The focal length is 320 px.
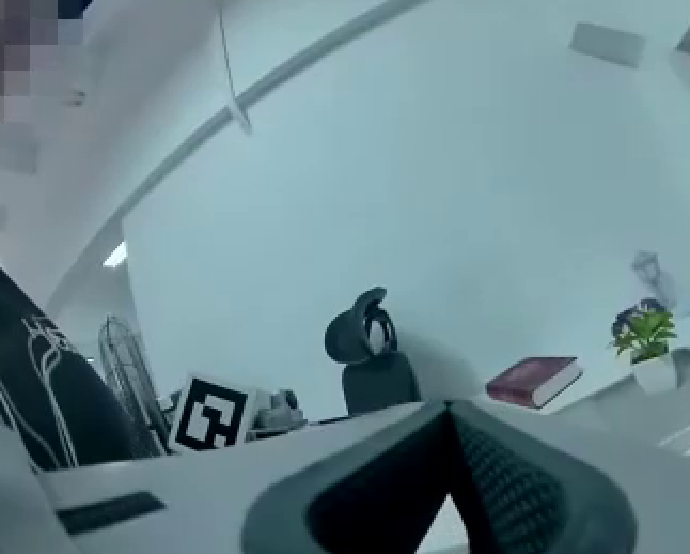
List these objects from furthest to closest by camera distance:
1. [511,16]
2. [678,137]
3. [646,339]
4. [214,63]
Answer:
[214,63] > [511,16] > [678,137] > [646,339]

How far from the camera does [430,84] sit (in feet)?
3.031

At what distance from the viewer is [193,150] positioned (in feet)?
4.721

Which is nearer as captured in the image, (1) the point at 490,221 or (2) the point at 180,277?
(1) the point at 490,221

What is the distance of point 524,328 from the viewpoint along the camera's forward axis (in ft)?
2.658

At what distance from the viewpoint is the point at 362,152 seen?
3.407 ft

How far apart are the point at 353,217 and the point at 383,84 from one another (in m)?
0.475

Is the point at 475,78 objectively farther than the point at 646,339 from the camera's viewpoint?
Yes

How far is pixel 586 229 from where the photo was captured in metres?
0.716

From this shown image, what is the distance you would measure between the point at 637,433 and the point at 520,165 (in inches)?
29.68

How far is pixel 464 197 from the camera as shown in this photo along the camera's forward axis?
2.890ft

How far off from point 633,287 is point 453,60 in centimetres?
92.3

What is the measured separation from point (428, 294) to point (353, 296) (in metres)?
0.244

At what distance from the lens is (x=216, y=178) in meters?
1.356

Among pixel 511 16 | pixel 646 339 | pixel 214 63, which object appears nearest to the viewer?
pixel 646 339

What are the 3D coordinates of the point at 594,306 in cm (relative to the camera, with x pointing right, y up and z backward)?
(66.8, -10.6, -71.2)

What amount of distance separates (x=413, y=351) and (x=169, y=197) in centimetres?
129.4

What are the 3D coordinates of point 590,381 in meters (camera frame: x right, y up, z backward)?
(0.488, -0.241, -0.536)

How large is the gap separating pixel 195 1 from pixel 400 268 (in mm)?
1874

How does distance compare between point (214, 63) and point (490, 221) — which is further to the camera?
point (214, 63)

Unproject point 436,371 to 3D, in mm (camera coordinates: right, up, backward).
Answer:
(260, -287, -937)

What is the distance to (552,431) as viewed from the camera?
3.14 inches

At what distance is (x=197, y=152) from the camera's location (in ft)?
4.674
